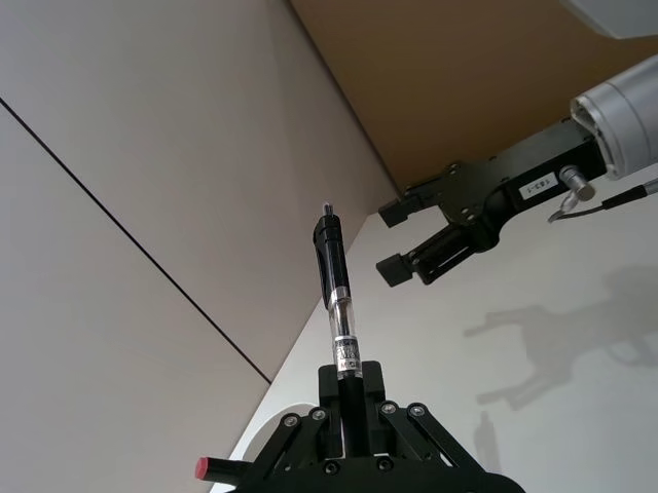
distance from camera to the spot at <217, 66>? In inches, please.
26.1 inches
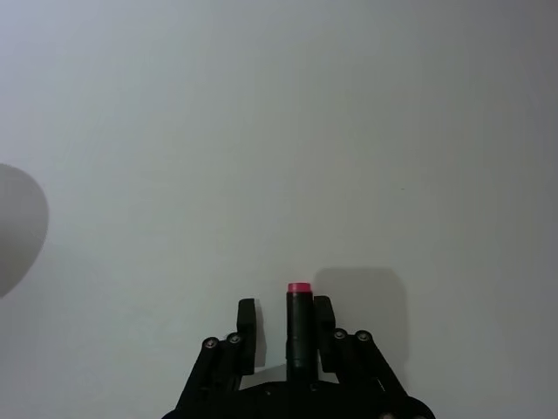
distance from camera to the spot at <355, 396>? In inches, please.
4.1 inches
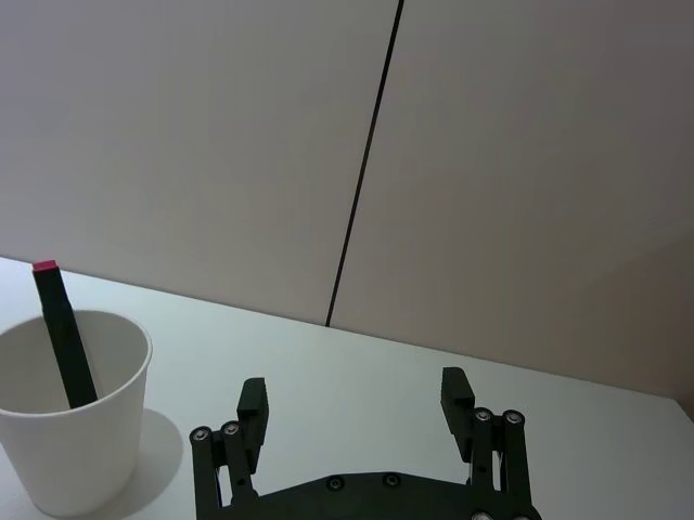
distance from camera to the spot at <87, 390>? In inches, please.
12.6 inches
